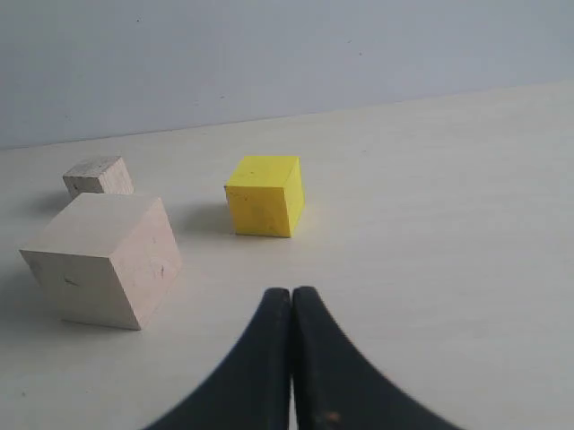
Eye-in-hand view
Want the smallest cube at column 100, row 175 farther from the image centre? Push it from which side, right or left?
right

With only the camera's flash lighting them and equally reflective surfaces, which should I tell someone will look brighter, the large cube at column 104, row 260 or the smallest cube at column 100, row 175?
the large cube

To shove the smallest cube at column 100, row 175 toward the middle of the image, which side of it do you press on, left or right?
left

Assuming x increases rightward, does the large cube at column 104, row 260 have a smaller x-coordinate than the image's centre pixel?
yes

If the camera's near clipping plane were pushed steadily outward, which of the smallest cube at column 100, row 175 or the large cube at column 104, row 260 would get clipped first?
the large cube

